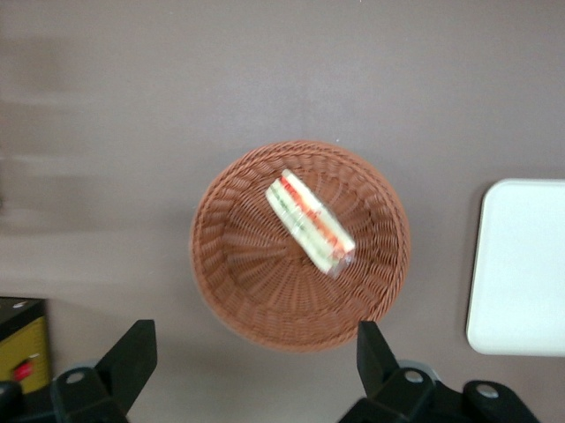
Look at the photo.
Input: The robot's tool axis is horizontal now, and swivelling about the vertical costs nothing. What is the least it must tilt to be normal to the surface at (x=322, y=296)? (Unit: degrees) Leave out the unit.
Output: 89
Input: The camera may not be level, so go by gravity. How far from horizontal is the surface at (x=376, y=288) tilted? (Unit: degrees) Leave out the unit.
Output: 58
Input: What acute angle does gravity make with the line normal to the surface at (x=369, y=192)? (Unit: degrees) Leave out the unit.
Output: 61
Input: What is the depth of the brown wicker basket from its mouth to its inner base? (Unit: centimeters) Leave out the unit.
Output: 4.5
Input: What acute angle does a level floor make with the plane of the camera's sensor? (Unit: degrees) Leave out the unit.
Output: 9
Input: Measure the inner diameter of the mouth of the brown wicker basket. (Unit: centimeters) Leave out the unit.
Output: 27.4
